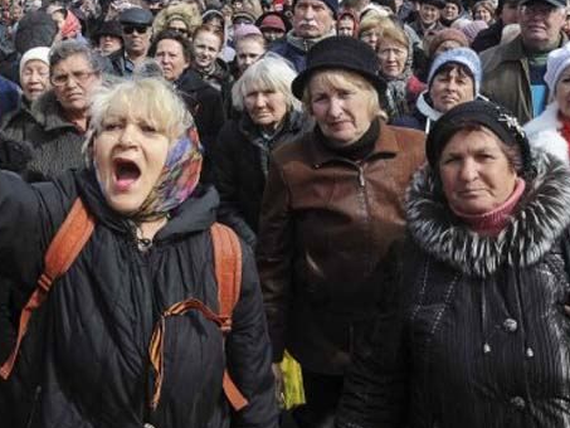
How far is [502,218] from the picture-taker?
222 centimetres

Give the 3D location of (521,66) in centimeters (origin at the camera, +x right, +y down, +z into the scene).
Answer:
(147, -92, 508)

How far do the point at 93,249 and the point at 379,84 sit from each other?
158cm

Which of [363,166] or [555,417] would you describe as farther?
[363,166]

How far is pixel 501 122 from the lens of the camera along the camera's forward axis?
7.55 ft

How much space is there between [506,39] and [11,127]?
379 cm

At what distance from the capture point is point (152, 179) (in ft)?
6.94

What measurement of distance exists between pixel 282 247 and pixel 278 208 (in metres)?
0.16

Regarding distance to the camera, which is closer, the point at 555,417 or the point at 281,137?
the point at 555,417

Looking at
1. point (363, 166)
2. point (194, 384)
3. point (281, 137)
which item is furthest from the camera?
point (281, 137)

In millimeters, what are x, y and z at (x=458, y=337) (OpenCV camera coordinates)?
(462, 330, 2181)

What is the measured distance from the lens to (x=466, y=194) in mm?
2236

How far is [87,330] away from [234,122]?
7.64ft

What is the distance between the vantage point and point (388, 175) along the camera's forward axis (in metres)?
3.14

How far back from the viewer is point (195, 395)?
2.08 meters

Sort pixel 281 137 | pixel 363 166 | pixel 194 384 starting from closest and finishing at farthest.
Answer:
pixel 194 384 → pixel 363 166 → pixel 281 137

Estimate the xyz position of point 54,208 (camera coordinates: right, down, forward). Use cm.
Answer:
(-59, -1, 205)

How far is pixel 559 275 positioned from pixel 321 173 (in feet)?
3.89

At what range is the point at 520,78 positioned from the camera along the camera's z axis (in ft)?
16.6

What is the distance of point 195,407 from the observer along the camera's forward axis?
6.85ft

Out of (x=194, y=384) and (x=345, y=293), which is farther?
(x=345, y=293)

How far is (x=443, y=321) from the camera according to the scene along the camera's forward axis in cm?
221

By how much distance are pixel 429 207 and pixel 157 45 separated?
12.8 ft
